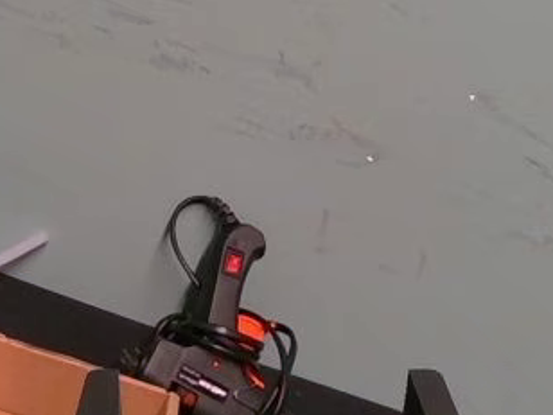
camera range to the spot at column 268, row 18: 36.8 cm
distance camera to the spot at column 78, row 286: 43.4 cm
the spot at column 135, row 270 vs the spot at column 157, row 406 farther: the spot at column 135, row 270
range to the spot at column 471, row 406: 46.8 cm
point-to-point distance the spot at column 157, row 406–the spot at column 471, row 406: 22.6 cm
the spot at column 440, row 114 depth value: 38.9 cm
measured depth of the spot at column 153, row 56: 37.6 cm
